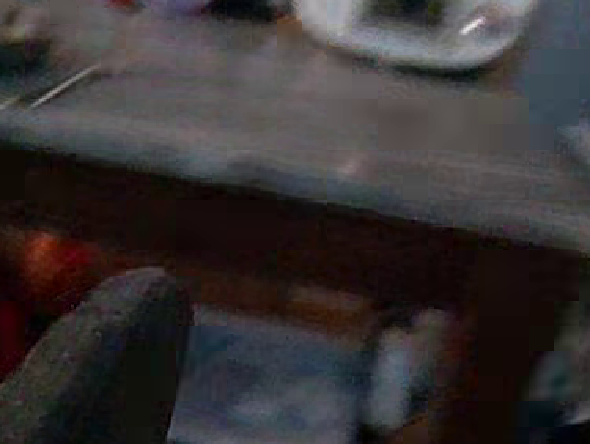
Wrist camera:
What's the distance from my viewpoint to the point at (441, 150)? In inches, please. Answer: 19.2 in
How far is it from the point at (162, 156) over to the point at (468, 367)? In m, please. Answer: 0.258 m
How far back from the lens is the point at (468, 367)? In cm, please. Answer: 45.2 cm
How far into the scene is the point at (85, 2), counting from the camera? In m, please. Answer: 0.869 m
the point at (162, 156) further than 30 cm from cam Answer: yes
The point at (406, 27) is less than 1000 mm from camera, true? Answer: yes
